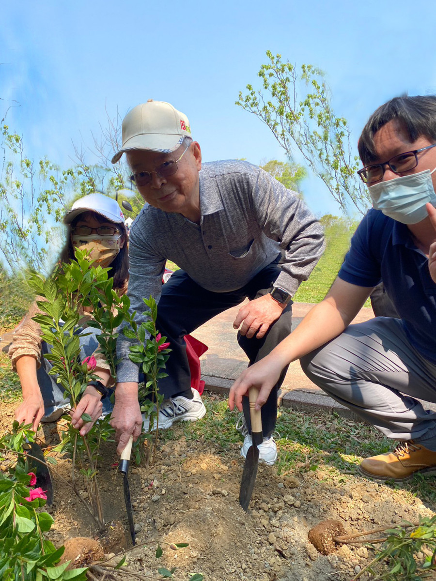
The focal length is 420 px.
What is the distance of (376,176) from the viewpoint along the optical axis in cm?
201

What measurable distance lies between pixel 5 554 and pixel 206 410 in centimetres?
208

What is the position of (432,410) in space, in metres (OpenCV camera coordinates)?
(1.42, 0.79, 2.80)

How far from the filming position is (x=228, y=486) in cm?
222

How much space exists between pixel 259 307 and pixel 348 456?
108 centimetres

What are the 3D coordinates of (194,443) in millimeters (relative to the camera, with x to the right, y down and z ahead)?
(-154, 984, 2719)

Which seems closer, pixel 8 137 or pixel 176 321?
pixel 176 321

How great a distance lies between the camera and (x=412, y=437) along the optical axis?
2264mm

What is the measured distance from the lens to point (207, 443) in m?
2.71

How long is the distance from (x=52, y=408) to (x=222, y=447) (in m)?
1.20

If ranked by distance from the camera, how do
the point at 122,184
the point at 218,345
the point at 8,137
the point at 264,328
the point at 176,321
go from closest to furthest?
the point at 264,328, the point at 176,321, the point at 218,345, the point at 8,137, the point at 122,184

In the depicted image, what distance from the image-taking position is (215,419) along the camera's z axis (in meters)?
3.02

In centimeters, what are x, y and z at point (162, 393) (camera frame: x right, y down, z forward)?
(-38, 71, 289)

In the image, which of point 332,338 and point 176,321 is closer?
point 332,338

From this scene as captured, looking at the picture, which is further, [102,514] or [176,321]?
[176,321]

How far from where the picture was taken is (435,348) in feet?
6.87

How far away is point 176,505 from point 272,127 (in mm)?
10986

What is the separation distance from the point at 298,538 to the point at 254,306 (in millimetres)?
1101

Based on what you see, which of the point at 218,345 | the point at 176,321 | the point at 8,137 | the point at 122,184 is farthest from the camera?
the point at 122,184

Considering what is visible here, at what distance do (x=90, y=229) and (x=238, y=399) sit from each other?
55.5 inches

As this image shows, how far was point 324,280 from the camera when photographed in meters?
12.6

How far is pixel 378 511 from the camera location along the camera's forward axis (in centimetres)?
202

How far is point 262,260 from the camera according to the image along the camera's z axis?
2.79 m
